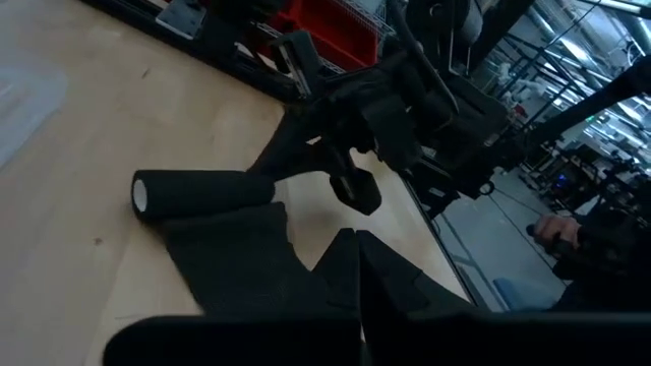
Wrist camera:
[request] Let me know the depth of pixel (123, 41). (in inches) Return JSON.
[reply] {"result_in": 15.7}
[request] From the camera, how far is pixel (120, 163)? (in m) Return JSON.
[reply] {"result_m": 0.258}
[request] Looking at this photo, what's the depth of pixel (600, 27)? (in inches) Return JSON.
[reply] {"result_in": 162.4}
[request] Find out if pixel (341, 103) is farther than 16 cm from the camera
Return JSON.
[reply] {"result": true}
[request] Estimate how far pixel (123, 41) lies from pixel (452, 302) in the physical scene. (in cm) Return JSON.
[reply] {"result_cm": 47.9}
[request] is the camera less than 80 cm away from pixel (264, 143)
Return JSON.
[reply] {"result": true}
